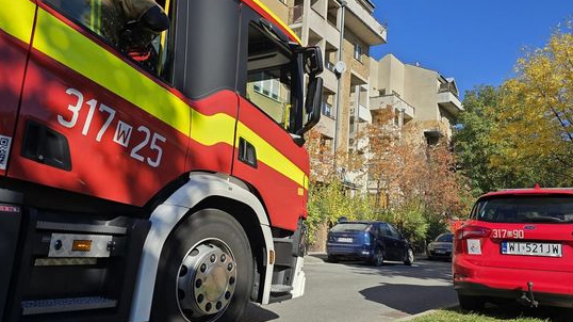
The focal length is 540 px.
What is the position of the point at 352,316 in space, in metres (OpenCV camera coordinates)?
(0.84, 1.99, 6.98)

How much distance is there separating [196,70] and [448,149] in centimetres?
3999

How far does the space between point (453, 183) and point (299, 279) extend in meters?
33.9

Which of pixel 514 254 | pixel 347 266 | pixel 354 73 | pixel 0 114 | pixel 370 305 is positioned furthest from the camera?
pixel 354 73

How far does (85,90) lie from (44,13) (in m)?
0.47

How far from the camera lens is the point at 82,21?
10.9 ft

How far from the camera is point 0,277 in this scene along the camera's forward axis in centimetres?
274

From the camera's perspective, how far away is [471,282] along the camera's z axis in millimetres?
6671

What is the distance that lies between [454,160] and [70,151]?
39851mm

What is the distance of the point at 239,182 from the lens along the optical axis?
444 centimetres

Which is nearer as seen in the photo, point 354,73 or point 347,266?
point 347,266

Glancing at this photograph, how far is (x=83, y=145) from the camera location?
3176mm

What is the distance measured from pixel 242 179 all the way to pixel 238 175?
8 centimetres

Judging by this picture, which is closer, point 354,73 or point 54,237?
point 54,237

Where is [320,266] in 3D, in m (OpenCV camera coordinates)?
(1.01, 3.13, 16.18)

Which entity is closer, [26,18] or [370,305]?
[26,18]

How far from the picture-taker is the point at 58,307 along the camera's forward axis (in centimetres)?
310

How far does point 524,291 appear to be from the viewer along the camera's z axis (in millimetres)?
6247

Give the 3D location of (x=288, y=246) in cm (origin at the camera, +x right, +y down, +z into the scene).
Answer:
(2, 81, 515)

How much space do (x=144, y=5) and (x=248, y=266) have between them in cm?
218

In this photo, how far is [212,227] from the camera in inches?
161

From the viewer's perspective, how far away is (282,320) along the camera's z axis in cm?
627

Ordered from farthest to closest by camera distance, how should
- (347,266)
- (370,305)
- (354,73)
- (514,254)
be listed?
(354,73), (347,266), (370,305), (514,254)
